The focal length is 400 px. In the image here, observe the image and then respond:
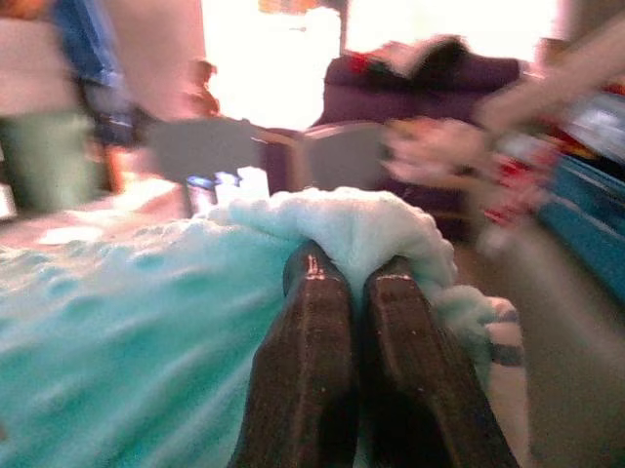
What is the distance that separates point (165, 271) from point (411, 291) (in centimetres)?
6.8

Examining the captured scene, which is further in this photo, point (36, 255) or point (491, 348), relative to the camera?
point (36, 255)

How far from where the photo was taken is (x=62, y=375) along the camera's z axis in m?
0.089

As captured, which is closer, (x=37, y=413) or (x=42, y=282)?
(x=37, y=413)

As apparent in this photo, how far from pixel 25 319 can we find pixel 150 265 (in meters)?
0.033

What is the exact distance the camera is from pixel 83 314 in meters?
0.099

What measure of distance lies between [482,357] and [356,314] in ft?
0.117

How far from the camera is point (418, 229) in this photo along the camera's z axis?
0.092 metres

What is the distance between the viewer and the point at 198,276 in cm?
10.5

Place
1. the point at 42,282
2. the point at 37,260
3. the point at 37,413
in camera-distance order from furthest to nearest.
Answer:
1. the point at 37,260
2. the point at 42,282
3. the point at 37,413

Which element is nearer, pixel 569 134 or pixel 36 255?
pixel 36 255

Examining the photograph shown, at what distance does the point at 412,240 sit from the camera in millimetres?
91

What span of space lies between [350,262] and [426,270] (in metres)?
0.023

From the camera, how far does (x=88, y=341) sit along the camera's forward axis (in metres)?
0.093

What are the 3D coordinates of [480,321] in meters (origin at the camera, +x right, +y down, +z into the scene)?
(0.040, 0.022, 0.094)

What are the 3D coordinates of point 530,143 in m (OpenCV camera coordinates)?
(0.604, -0.243, 1.104)

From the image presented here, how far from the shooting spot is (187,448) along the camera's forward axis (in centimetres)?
7.8

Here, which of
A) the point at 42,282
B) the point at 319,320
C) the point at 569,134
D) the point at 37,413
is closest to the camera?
the point at 319,320

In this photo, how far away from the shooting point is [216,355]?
0.090m

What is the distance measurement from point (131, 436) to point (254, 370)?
0.039m

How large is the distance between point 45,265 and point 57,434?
0.217 feet

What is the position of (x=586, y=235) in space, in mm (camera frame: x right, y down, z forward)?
(558, 10, 812)

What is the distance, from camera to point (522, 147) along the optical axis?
1117 millimetres
